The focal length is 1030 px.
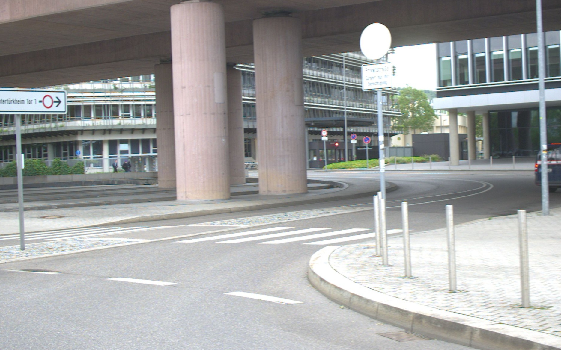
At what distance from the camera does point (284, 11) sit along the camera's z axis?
138ft

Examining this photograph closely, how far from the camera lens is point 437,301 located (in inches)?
414

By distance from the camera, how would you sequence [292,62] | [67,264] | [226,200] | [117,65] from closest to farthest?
[67,264] < [226,200] < [292,62] < [117,65]

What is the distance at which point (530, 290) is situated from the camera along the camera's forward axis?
11224 millimetres

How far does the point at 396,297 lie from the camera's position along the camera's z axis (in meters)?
10.9

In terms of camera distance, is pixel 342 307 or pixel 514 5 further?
pixel 514 5

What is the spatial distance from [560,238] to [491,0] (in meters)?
29.3

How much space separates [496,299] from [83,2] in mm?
33651

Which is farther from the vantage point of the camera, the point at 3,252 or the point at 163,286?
the point at 3,252

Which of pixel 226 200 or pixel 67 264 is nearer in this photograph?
pixel 67 264

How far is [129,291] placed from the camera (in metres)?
13.9

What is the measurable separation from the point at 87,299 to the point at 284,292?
98.0 inches

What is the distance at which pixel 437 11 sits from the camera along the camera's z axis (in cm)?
4853

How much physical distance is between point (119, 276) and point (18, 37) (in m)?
35.3

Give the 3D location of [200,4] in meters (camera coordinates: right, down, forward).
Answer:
(-2.95, -6.21, 37.66)

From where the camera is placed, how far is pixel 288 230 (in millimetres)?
24329

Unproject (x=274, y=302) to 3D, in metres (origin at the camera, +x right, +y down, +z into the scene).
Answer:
(-0.07, 1.51, 12.22)

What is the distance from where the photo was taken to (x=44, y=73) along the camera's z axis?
6839 cm

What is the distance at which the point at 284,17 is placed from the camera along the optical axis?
136ft

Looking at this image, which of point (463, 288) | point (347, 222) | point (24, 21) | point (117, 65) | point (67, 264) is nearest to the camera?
point (463, 288)

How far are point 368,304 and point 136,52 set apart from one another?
52.6m

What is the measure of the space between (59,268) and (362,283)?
7199 mm

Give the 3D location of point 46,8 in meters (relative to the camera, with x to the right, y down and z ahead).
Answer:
(-9.83, -6.97, 43.05)
